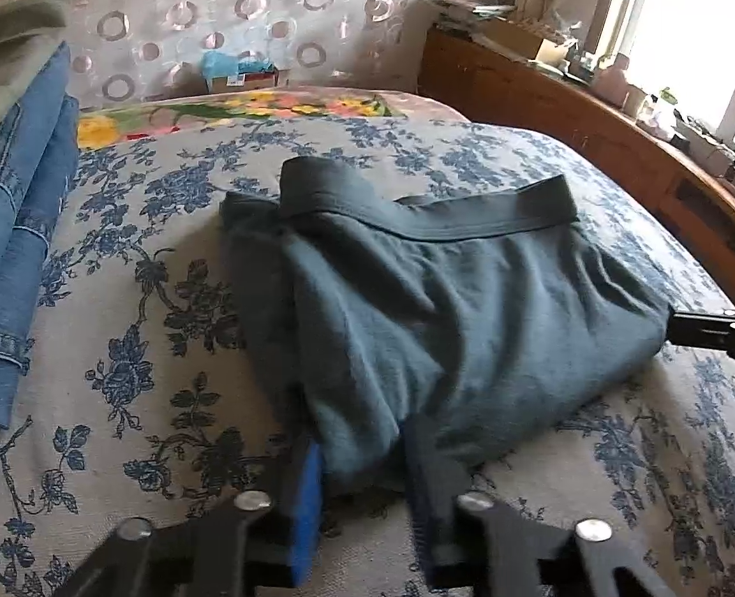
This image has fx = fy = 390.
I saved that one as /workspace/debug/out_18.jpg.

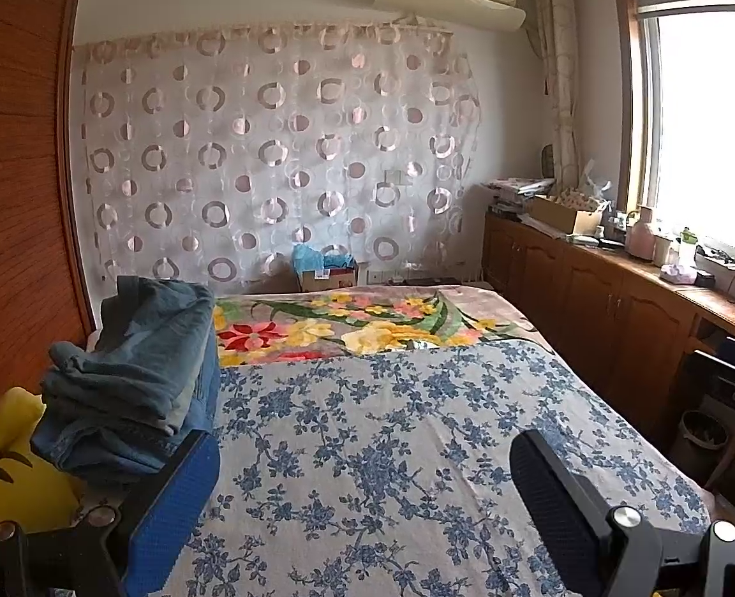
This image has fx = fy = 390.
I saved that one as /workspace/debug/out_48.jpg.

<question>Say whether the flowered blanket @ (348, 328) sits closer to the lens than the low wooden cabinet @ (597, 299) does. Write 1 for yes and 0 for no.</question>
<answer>1</answer>
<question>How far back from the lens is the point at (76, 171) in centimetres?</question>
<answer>166.2 cm</answer>
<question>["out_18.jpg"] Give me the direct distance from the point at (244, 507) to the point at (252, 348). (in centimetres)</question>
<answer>8.0 cm</answer>
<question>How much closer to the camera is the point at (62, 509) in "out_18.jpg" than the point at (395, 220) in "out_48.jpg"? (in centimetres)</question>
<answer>212.7 cm</answer>
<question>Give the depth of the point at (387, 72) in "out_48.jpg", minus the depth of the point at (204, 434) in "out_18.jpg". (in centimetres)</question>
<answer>178.5 cm</answer>
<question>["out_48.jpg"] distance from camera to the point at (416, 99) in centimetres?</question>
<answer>199.3 cm</answer>
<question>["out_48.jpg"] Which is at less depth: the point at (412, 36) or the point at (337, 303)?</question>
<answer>the point at (337, 303)</answer>
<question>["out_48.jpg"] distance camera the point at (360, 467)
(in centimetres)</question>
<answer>37.8 cm</answer>
